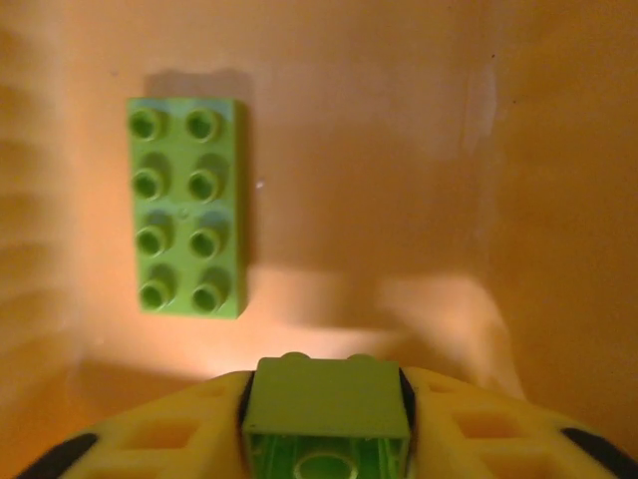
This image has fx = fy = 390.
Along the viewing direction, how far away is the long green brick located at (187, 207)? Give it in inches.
4.3 inches
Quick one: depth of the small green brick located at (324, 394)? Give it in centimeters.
8.2 centimeters
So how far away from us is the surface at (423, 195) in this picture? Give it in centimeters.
11.3 centimeters
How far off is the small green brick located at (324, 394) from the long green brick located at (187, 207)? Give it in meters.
0.063 meters
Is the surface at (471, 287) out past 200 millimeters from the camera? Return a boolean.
false
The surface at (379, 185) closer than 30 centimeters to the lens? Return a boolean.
true
